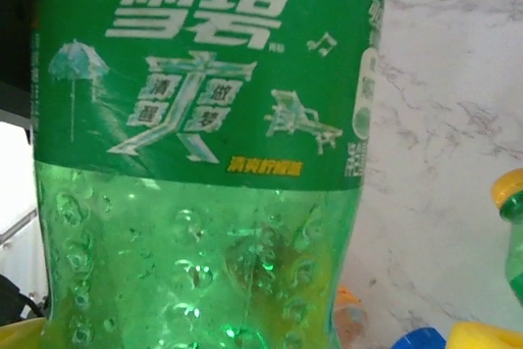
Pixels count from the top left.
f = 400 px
Tell me if the fingertips are on the left or right side of the yellow cap @ (521, 179) as seen in the image. Left
quick one: does the yellow cap @ (521, 179) move right or left to get to the green plastic bottle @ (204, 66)? Left
To drag the yellow cap @ (521, 179) across to the green plastic bottle, does it go up or down in the image? Up
If the yellow cap @ (521, 179) is the reference, is the green plastic bottle farther from the camera or closer? Closer
